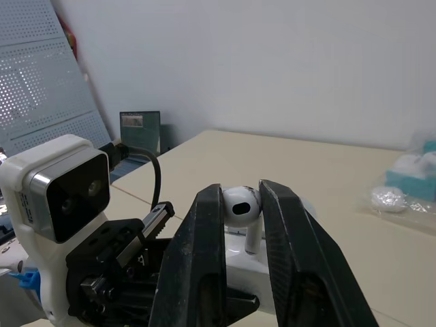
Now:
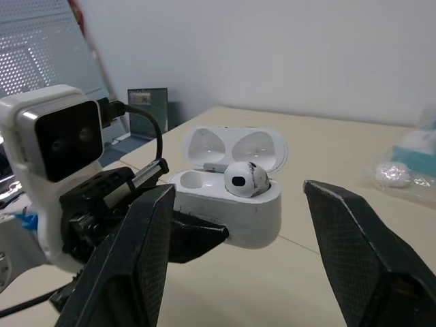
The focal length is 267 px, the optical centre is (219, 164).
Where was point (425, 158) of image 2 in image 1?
[419, 183]
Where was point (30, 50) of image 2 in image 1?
[21, 73]
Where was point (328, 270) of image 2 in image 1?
on the gripper
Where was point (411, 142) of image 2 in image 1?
[403, 167]
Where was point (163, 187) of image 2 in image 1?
on the gripper
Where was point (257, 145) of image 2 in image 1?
moved
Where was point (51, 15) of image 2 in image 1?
[44, 40]
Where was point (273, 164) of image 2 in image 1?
moved
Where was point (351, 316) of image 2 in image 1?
on the gripper
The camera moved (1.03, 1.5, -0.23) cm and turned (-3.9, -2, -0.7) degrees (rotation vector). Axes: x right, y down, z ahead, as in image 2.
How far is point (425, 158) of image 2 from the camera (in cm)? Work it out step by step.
Match in image 1: (419, 183)
Lens distortion: small
Corrected for the turn = (419, 183) rotated by (3.9, 2, 0.7) degrees = (433, 168)
Shift in y = 168 - 158 = 10 px
Pixels from centre = 168 - 164 = 4 px
Depth = (focal length * move down - pixels from centre * move ahead) / shift = (267 * 1.5 - 4 * (-0.23)) / 10 = (400.5 - (-0.92)) / 10 = 401.42 / 10 = 40.1 cm
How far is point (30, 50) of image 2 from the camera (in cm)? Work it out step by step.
Match in image 1: (21, 73)
Lens distortion: small
Corrected for the turn = (21, 73) rotated by (3.9, 2, 0.7) degrees = (31, 52)
Shift in y = 52 - 50 = 2 px, too small to triangulate
Depth ≈ 119.7 cm
